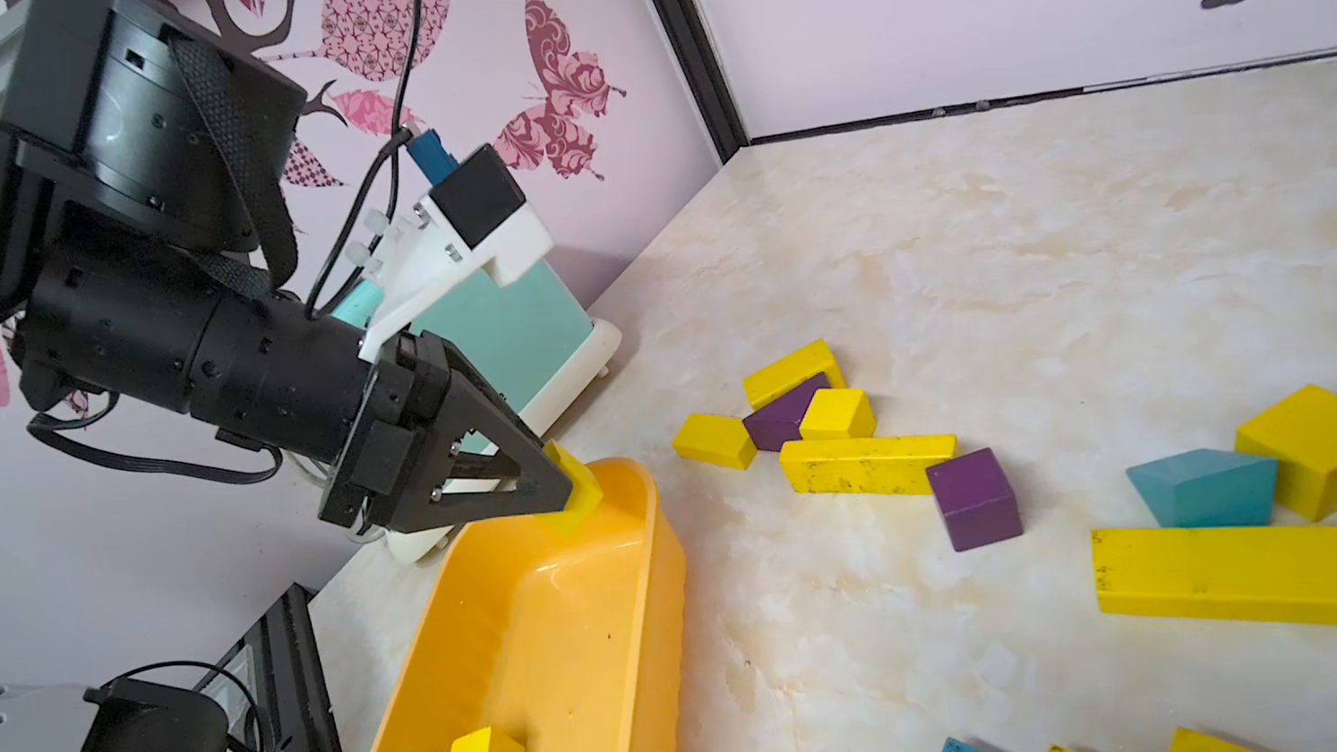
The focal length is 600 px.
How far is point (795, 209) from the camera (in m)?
0.578
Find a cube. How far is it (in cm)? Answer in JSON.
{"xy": [1329, 452], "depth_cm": 21.1}
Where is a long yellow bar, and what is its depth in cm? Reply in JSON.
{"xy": [1311, 576], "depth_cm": 20.4}
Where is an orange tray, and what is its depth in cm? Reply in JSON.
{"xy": [546, 650], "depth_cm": 38.8}
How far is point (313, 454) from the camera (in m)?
0.246
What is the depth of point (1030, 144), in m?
0.449
